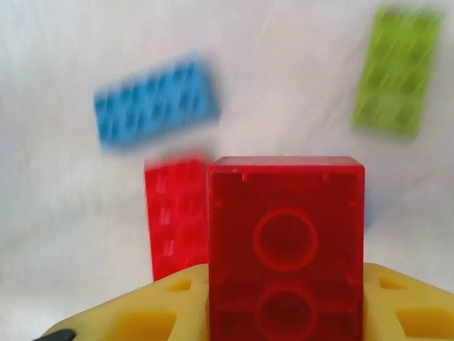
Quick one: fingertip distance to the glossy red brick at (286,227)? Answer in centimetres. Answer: 2.7 cm in a straight line.
